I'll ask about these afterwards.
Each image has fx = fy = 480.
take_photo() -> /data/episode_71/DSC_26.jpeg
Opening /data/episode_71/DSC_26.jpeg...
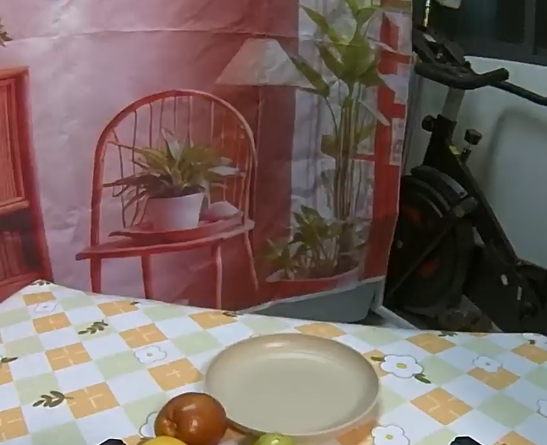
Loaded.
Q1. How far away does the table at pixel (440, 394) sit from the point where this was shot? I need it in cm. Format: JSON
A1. {"answer_cm": 51.7}

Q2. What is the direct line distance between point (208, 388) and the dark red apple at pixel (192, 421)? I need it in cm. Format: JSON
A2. {"answer_cm": 9.3}

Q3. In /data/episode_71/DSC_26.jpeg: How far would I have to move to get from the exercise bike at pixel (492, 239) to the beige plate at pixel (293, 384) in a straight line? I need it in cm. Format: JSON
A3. {"answer_cm": 99.5}

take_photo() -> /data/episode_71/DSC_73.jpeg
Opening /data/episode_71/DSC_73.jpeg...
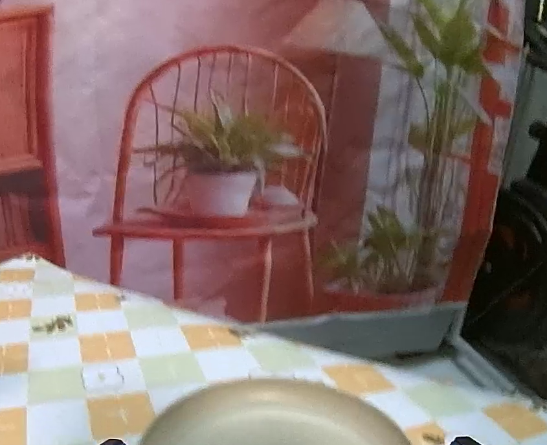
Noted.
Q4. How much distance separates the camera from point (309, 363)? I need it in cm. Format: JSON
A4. {"answer_cm": 45.5}

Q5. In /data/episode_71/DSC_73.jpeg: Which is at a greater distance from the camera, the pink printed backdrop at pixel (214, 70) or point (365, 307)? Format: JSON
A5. {"answer": "point (365, 307)"}

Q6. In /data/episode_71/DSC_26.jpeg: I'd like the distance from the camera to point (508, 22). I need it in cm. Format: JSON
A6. {"answer_cm": 158.9}

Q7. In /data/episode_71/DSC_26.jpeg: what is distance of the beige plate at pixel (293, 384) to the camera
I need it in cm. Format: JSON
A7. {"answer_cm": 53.0}

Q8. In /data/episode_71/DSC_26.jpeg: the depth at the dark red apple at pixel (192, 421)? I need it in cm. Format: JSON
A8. {"answer_cm": 40.3}

